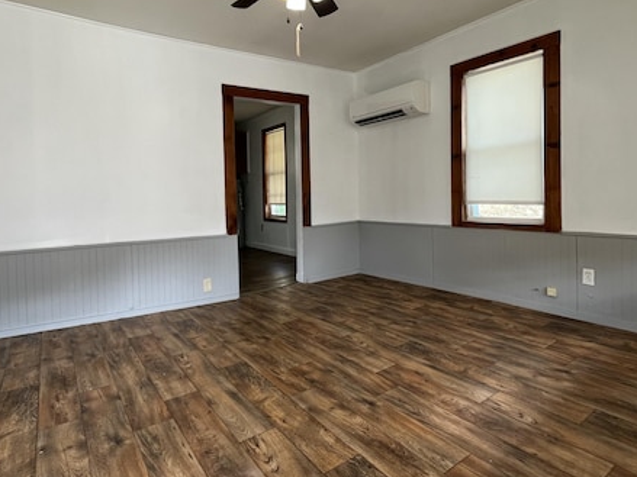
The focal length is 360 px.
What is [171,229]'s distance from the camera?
12.6ft

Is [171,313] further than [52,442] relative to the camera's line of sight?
Yes

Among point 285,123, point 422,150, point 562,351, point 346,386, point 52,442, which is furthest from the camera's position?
point 285,123

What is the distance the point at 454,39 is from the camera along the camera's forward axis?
12.6 feet

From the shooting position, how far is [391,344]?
9.50 ft

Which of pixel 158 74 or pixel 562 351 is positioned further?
pixel 158 74

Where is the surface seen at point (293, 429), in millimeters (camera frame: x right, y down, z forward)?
(-127, 929, 1890)

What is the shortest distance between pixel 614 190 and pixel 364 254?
2937 mm

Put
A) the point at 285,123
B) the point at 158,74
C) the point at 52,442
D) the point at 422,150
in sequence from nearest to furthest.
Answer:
the point at 52,442 < the point at 158,74 < the point at 422,150 < the point at 285,123

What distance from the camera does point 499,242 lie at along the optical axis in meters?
3.75

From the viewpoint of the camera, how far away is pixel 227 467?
1.64 meters

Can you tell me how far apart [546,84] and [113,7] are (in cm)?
392

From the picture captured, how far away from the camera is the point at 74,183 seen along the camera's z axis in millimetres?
3264

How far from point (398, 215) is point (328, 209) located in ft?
3.10

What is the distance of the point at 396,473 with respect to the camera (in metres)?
1.61

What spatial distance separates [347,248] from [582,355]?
3.03 meters

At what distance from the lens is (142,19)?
3182mm

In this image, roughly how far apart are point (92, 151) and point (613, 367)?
4.42 m

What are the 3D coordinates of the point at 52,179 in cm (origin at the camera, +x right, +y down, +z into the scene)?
(-240, -55, 316)

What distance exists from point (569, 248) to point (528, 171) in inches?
30.6

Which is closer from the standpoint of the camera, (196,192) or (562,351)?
(562,351)

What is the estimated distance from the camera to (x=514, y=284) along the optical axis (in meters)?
3.69

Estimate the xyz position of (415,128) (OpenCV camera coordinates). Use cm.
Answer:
(119, -138, 439)
